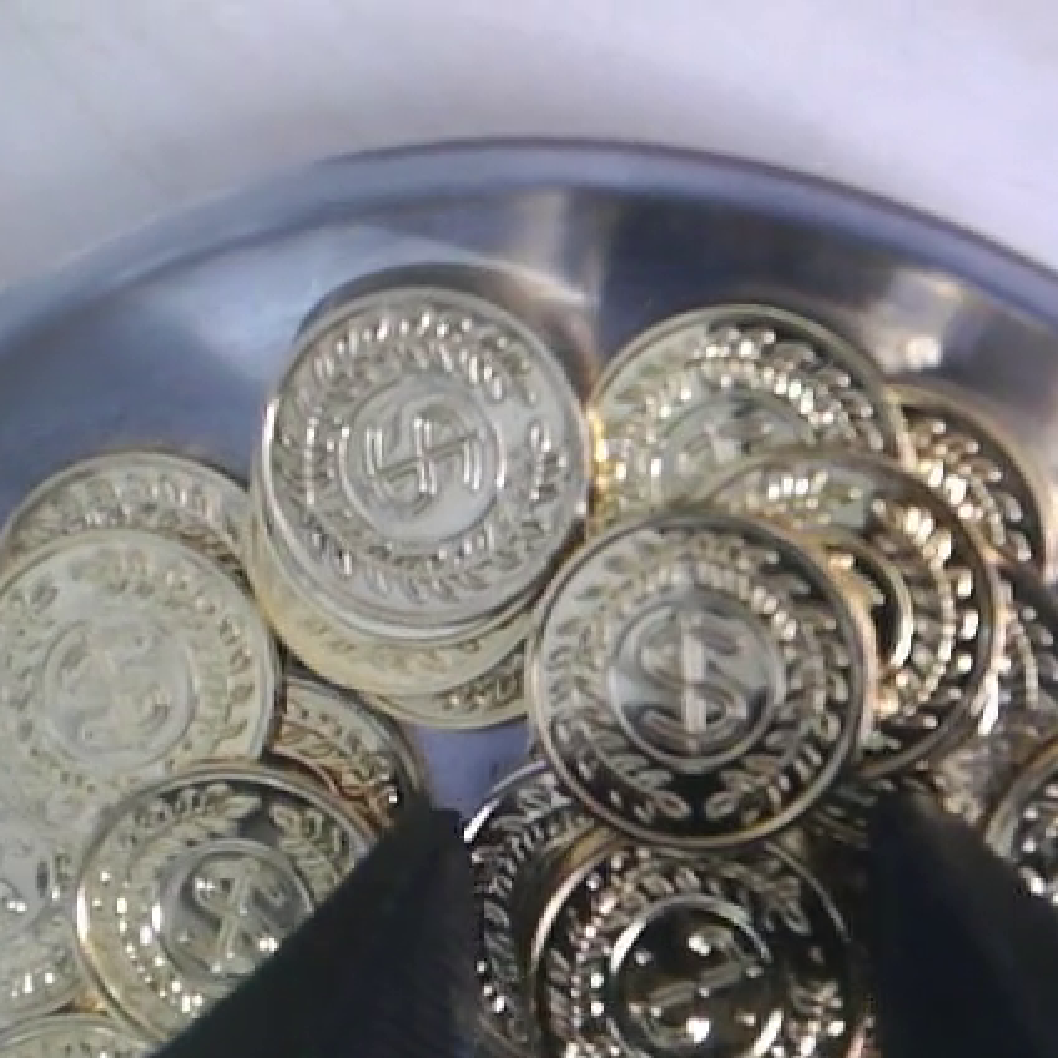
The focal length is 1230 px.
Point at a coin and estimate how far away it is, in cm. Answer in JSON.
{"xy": [218, 859], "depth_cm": 12.8}
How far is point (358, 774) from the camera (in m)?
0.125
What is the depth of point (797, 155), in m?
0.123
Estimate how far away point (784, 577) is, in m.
0.109
